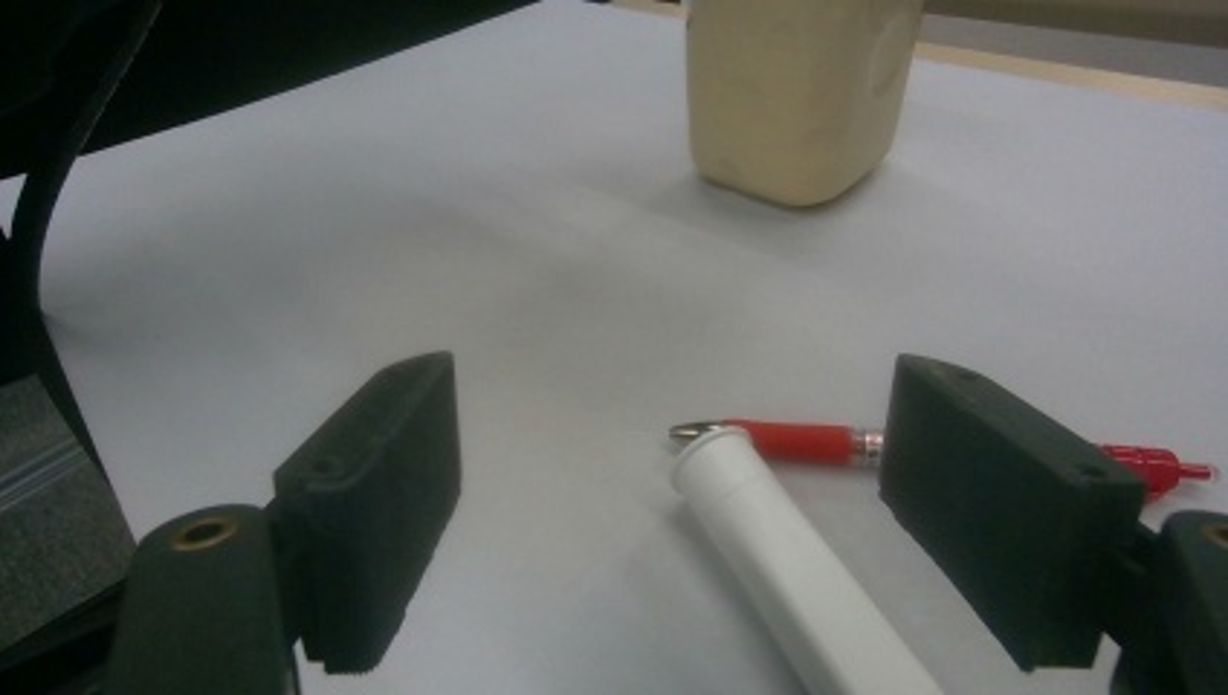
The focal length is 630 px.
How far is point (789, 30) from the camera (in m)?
0.249
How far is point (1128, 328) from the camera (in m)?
0.225
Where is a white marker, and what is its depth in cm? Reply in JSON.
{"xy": [789, 571], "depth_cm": 15.0}
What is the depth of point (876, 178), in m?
0.320
